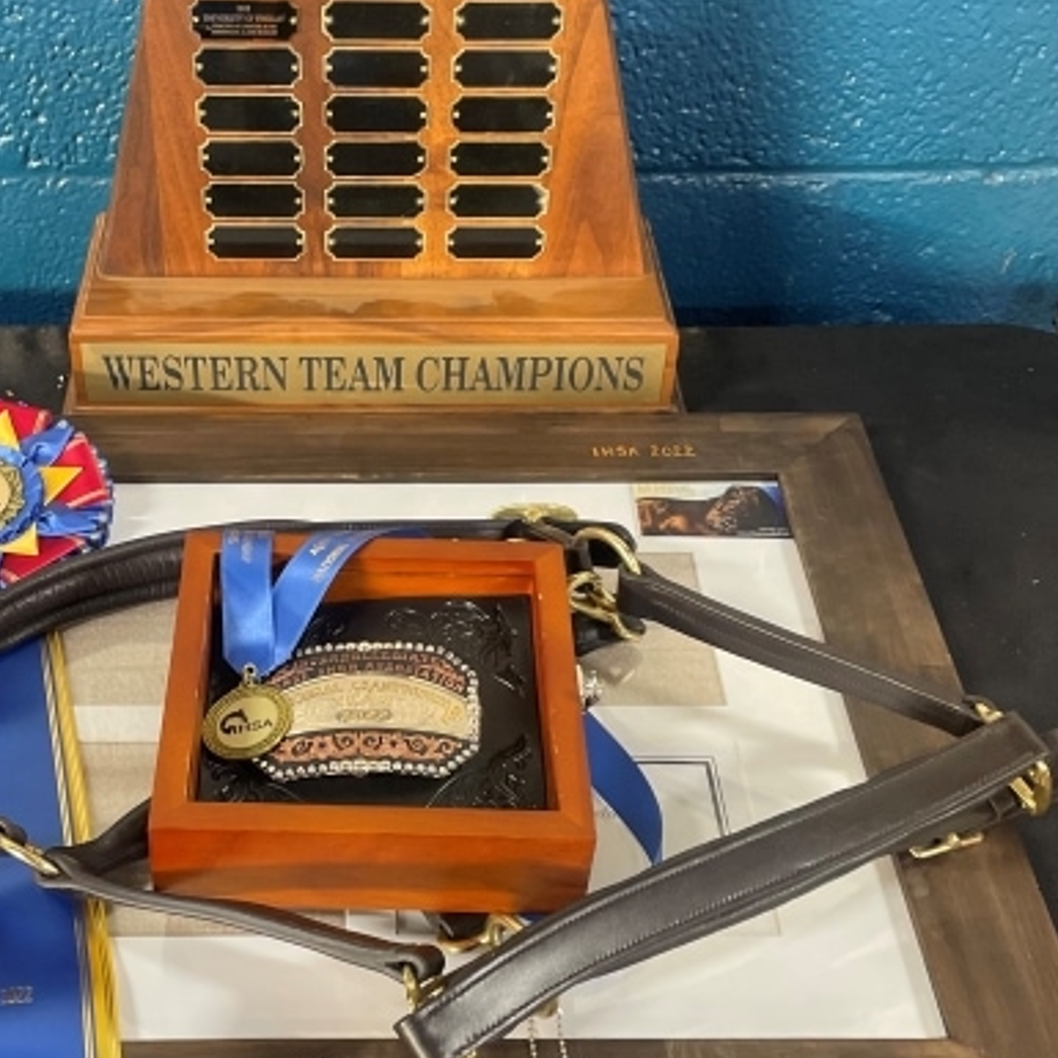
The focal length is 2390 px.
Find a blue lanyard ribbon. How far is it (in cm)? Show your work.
Location: (281, 597)
Edges: (223, 658), (328, 531)
Span in the image = √((328 − 223)² + (658 − 531)²) = 165 px
Real span ≈ 7.3 cm
Depth = focal length × real span / span in the image = 2390 × 7.3 / 165 = 105.7 cm
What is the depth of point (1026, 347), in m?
1.389
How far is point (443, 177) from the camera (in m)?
1.232
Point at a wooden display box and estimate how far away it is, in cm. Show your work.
Location: (353, 828)
Edges: (155, 801), (578, 724)
Span in the image = √((578 − 155)² + (801 − 724)²) = 430 px
Real span ≈ 17.7 cm
Depth = focal length × real span / span in the image = 2390 × 17.7 / 430 = 98.4 cm
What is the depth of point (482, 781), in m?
1.007
